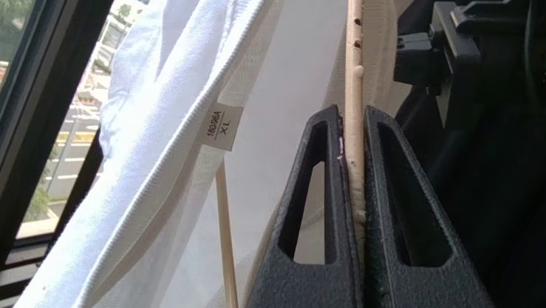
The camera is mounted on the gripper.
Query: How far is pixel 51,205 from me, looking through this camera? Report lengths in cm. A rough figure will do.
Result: 85 centimetres
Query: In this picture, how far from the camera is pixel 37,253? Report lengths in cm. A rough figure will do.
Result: 86 centimetres
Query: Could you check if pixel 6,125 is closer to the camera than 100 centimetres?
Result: Yes
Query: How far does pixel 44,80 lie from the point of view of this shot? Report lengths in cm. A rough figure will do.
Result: 66 centimetres
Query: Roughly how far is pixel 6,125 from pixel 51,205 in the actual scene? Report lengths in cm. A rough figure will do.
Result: 20 centimetres
